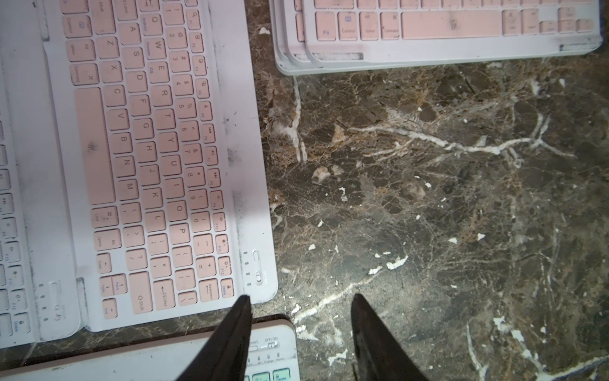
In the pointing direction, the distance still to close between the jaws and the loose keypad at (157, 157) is 10.1 cm.
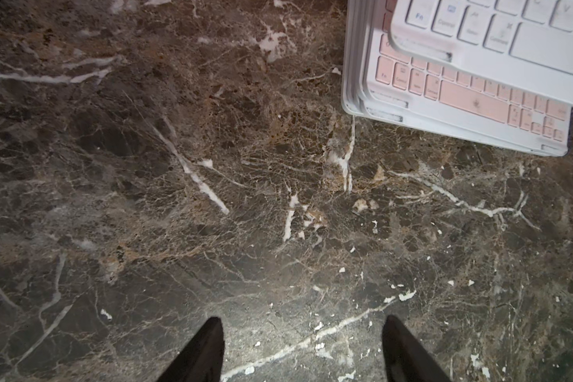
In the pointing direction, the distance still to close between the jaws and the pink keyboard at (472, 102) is 18.3 cm.
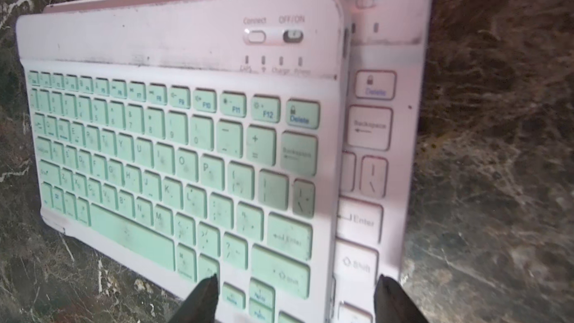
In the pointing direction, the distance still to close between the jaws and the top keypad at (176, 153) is 5.6 cm.
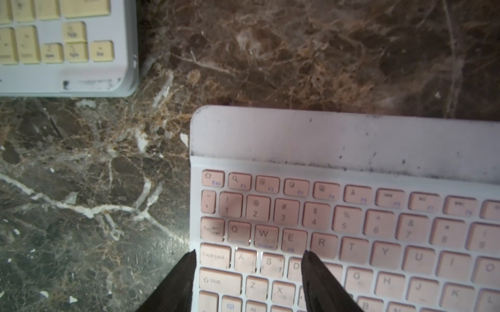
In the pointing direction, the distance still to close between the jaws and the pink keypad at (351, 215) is 1.6 cm.
